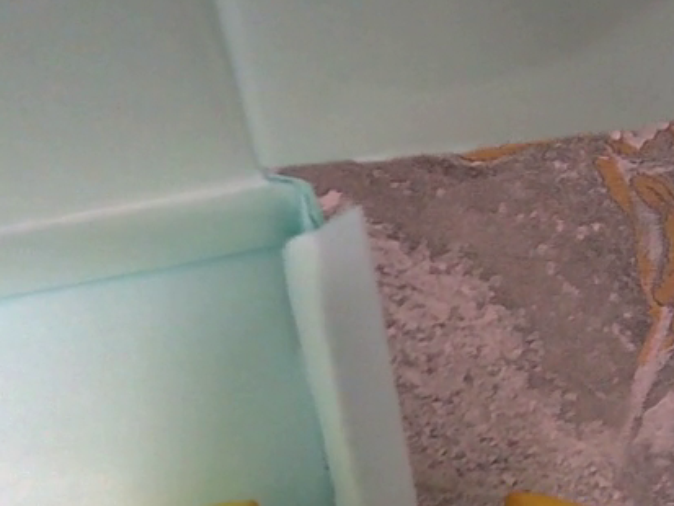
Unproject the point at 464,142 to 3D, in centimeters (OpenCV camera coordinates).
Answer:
(2.1, -1.8, 10.3)

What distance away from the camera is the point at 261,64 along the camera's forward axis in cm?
10.3

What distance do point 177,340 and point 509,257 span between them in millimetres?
55

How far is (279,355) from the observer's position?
10.2cm

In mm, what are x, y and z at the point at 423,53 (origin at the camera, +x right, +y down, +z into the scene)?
(14, -32, 104)

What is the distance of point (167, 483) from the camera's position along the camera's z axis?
102mm

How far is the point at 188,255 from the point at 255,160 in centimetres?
1.8

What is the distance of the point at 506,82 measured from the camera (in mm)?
104

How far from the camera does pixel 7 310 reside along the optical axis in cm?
10.2

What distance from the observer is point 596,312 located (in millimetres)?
103

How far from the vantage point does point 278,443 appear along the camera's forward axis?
0.335 feet

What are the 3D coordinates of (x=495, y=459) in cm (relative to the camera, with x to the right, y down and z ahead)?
(2.6, 3.4, 10.2)

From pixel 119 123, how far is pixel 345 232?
0.129ft

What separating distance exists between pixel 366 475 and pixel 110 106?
2.70 inches

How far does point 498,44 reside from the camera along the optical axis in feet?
0.340

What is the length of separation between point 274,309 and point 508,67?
0.054 m

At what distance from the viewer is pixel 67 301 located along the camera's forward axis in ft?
0.336
